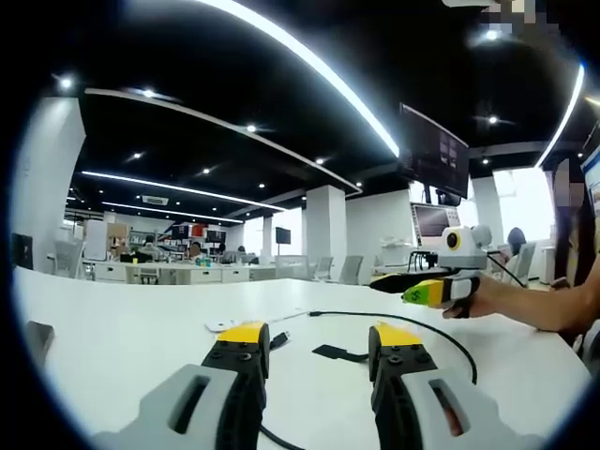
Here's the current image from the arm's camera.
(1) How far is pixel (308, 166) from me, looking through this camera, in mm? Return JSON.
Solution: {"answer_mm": 3955}
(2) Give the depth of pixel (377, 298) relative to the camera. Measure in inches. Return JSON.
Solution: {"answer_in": 24.5}
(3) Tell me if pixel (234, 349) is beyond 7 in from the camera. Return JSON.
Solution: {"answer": false}
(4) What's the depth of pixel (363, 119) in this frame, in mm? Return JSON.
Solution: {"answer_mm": 2567}
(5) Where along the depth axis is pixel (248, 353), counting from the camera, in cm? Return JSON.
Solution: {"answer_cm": 7.3}
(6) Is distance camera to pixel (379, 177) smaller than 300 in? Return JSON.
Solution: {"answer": true}
